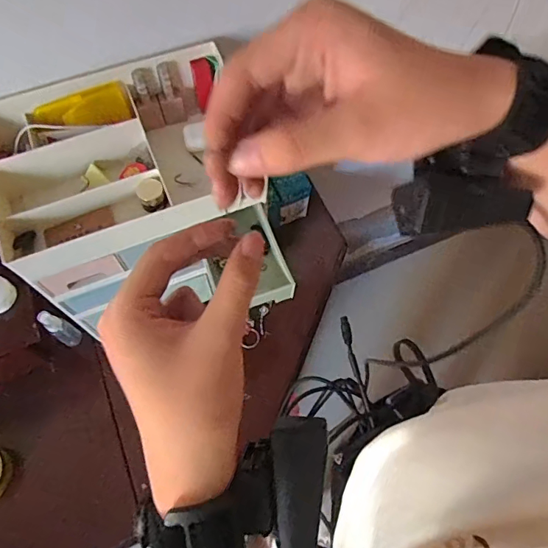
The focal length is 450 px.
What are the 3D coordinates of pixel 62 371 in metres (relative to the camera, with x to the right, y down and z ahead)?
(-0.353, 0.163, 0.749)

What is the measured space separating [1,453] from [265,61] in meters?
0.738

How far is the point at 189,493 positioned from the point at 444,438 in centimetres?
21.6

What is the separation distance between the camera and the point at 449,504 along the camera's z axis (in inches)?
11.14

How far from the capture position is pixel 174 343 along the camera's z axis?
21.3 cm

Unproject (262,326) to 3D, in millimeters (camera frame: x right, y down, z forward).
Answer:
(-20, 92, 780)

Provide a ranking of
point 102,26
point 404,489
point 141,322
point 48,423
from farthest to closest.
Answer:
point 102,26, point 48,423, point 404,489, point 141,322

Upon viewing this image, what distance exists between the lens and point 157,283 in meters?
0.228

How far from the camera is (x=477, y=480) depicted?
0.914 ft

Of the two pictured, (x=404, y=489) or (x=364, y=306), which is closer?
(x=404, y=489)

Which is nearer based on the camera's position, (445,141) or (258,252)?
(445,141)

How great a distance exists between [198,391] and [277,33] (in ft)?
0.519

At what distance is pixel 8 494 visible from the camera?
0.661 m

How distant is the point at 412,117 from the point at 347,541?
394 millimetres

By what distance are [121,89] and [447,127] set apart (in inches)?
19.22

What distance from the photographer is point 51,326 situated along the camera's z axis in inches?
27.48

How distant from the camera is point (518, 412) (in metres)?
0.292

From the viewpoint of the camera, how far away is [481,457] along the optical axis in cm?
29.1

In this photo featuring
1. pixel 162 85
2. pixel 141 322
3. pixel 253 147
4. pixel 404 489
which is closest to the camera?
pixel 253 147

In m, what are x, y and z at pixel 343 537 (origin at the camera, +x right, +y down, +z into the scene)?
(0.067, 0.253, 0.431)

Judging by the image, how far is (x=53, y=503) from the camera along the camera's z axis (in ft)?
2.181

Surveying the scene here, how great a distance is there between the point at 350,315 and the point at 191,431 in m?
0.618

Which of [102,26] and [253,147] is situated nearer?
[253,147]
